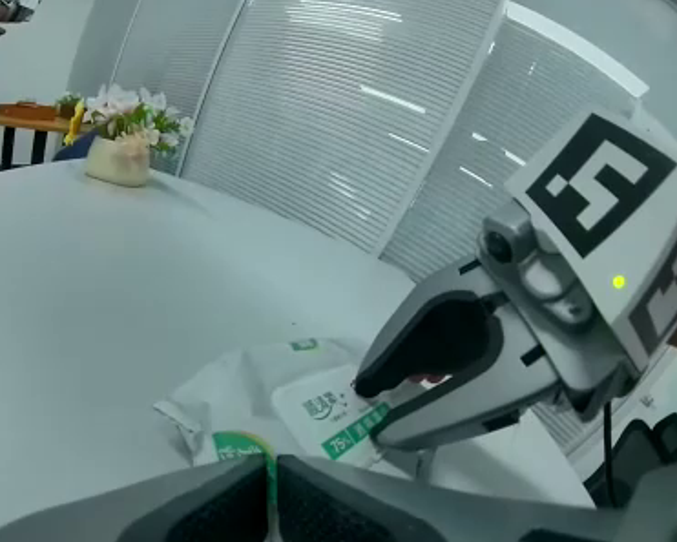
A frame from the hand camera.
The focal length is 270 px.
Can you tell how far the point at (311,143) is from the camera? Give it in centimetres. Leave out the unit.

111.6

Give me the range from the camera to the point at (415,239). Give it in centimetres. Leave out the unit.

103.4

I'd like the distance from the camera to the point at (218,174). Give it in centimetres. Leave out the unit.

128.5

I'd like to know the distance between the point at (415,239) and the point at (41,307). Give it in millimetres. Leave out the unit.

1040

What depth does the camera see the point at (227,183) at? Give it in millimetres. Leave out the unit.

1275

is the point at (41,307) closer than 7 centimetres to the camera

Nope

